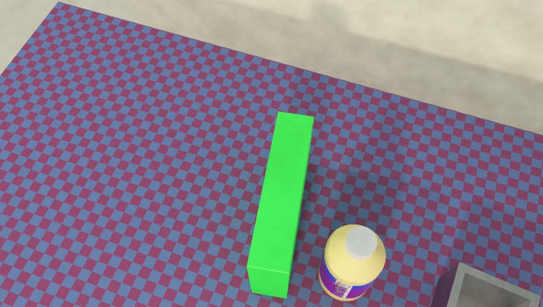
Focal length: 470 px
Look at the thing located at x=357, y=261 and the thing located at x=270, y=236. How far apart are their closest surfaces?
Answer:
0.033 meters.
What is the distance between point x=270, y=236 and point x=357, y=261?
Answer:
0.089 meters.
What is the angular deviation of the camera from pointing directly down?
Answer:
28 degrees.
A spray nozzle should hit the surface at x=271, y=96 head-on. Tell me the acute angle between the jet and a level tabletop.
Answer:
90 degrees.
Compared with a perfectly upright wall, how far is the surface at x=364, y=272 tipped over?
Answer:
35 degrees.
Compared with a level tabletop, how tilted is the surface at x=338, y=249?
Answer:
55 degrees.
